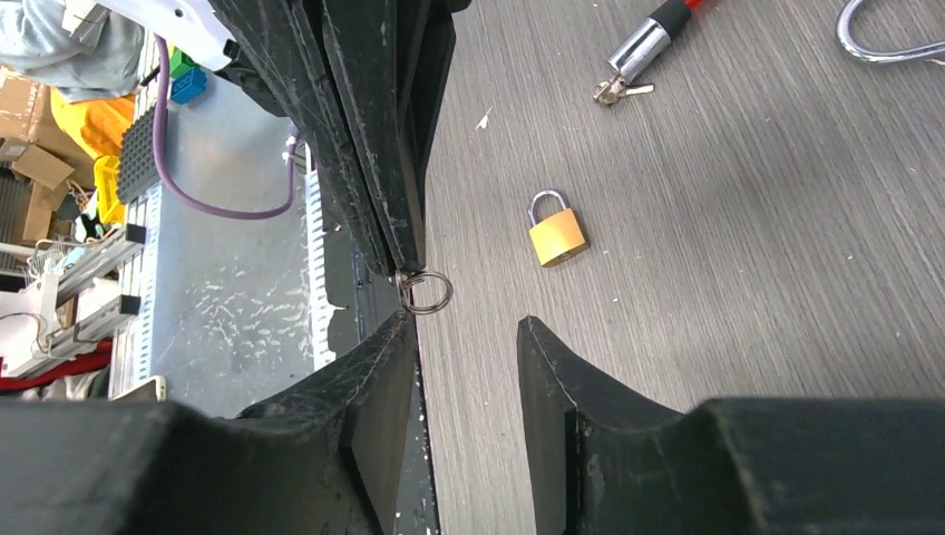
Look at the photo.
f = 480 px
the brass padlock grasp width	3.6 cm
viewer distance to the brass padlock	34.4 cm
